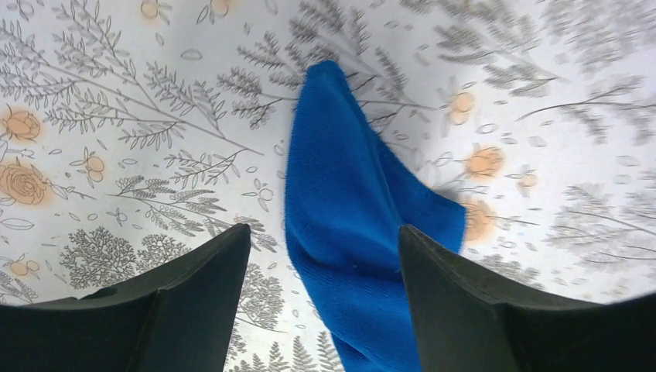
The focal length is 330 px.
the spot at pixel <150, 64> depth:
18 cm
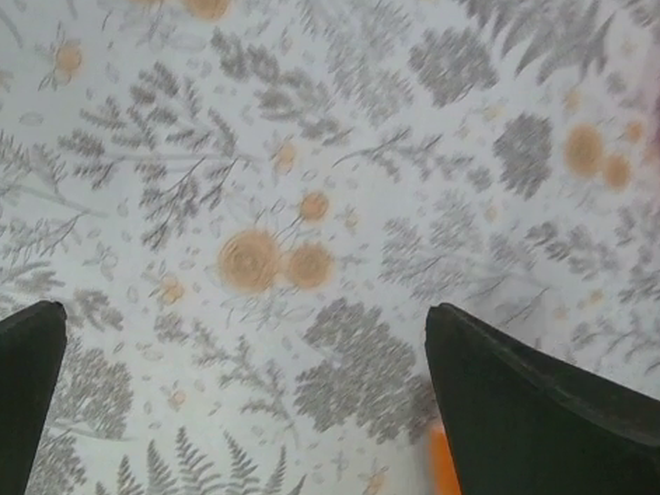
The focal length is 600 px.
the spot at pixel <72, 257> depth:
32 cm
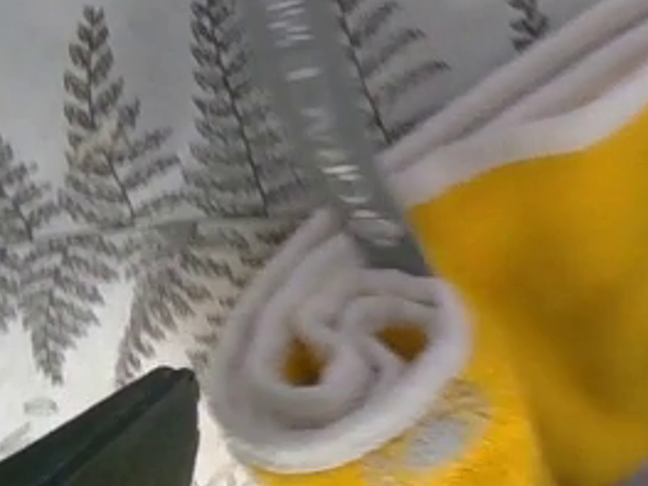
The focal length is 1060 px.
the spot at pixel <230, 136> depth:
16 cm
